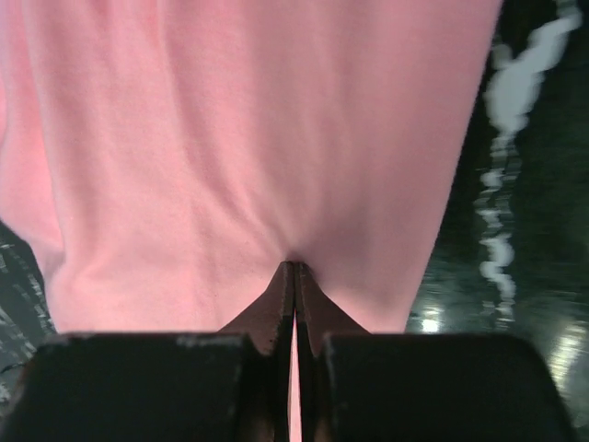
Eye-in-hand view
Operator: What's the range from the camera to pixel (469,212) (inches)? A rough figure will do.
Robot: 5 inches
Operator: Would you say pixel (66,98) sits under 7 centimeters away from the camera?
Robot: No
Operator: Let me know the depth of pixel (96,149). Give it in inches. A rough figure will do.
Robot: 6 inches
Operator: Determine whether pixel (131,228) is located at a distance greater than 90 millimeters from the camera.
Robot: Yes
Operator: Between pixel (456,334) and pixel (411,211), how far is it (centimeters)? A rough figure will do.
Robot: 9 centimeters
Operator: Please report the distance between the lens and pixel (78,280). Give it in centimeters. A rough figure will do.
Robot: 19 centimeters
